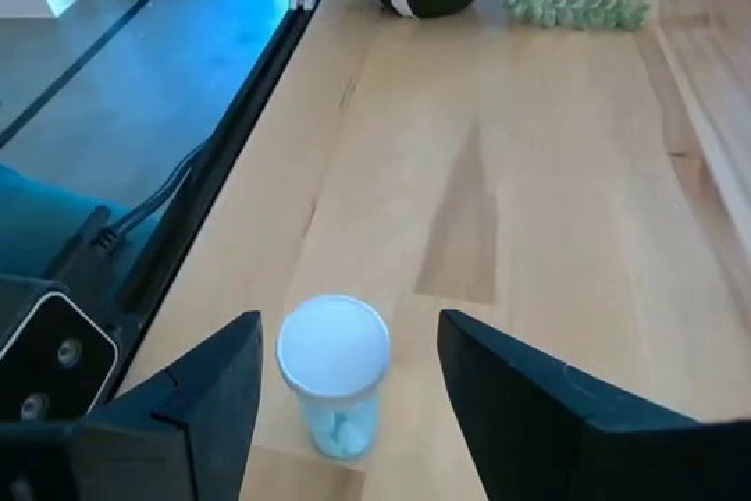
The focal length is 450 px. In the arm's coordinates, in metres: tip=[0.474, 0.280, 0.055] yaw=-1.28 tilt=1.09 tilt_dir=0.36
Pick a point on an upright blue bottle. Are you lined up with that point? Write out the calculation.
Upright blue bottle: at (334, 375)
Where the gripper would land, going straight down: (358, 326)
Offset right in the picture ≈ -0.006 m
Offset up in the picture ≈ -0.015 m
Picture right, in the arm's axes = (cos(yaw), sin(yaw)) = (cos(-1.28), sin(-1.28)) = (0.287, -0.958)
Picture up, in the arm's axes = (-sin(yaw), cos(yaw)) = (0.958, 0.287)
Move = offset right × picture right + offset up × picture up = -0.006 × (0.287, -0.958) + (-0.015) × (0.958, 0.287) = (-0.016, 0.001) m
Goal = tip + move = (0.474, 0.280) + (-0.016, 0.001) = (0.458, 0.281) m
Length of the move = √((-0.016)² + 0.001²) = 0.016 m
Lined up (within 0.02 m)? 0.016 < 0.02, so yes
